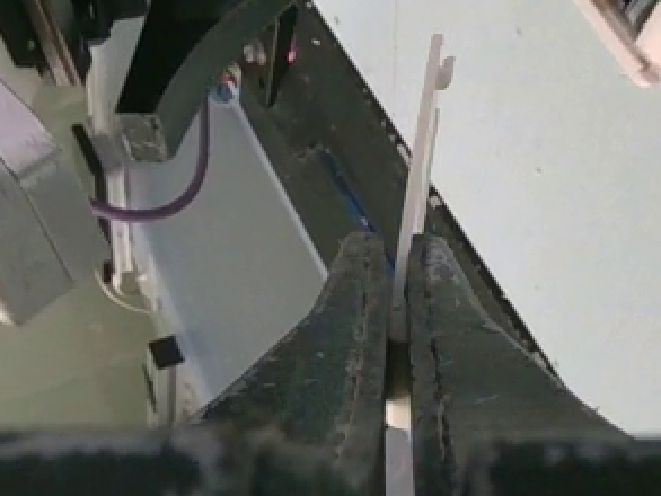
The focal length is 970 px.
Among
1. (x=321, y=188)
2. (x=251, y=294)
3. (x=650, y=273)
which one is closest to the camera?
(x=650, y=273)

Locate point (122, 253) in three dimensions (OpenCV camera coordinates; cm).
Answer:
(-20.7, 0.3, 100.6)

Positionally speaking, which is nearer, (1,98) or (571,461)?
(571,461)

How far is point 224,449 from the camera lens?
3.5 centimetres

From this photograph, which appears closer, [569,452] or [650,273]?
[569,452]

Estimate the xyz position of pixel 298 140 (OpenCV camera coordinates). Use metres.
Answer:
(-0.015, -0.055, 0.496)

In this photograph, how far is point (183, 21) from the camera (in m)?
0.23

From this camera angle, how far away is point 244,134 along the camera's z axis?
0.57 metres

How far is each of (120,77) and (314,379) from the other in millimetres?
163

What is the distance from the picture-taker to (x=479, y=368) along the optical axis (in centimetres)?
9.2

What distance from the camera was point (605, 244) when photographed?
0.949ft

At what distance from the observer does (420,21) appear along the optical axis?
356 millimetres

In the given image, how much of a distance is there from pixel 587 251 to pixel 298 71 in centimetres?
21.8

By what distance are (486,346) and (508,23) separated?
0.740 ft

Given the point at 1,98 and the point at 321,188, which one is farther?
the point at 321,188

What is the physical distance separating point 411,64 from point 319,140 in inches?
4.30

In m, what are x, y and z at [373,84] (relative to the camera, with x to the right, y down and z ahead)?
(0.018, -0.069, 0.406)

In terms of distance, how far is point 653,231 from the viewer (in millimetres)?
268

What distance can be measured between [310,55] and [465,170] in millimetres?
132

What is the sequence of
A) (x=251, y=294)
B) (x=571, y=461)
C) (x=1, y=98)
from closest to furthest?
(x=571, y=461) < (x=1, y=98) < (x=251, y=294)

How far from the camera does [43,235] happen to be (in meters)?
0.17

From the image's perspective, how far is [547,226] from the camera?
0.32 m

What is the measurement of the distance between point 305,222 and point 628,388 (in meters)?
0.24
